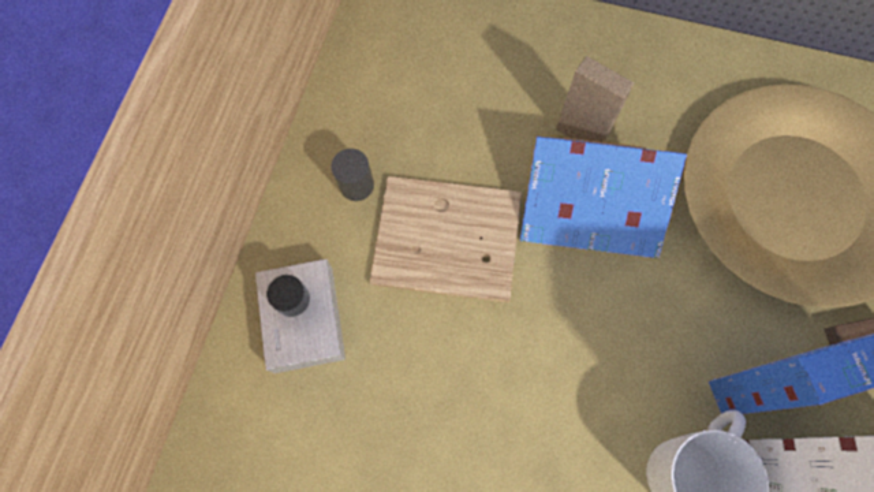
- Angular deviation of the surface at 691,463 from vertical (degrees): 90°
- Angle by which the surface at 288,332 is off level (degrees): 0°
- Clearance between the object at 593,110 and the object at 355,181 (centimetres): 20.9 cm
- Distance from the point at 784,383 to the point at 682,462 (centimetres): 14.6 cm
